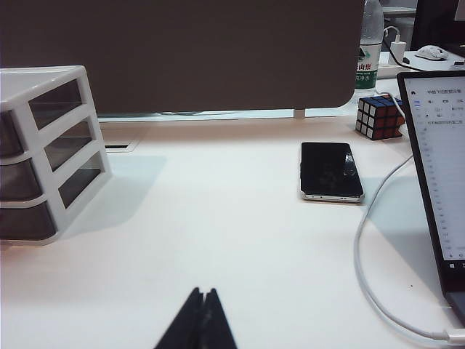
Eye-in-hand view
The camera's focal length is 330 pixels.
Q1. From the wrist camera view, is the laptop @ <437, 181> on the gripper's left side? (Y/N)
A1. N

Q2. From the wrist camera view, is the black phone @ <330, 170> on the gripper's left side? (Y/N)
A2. N

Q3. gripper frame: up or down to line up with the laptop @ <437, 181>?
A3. down

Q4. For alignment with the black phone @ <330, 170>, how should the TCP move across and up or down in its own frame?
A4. right 131 millimeters; down 152 millimeters

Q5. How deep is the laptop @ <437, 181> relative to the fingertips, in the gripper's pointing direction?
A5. around 177 millimeters

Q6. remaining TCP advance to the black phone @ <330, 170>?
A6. around 329 millimeters

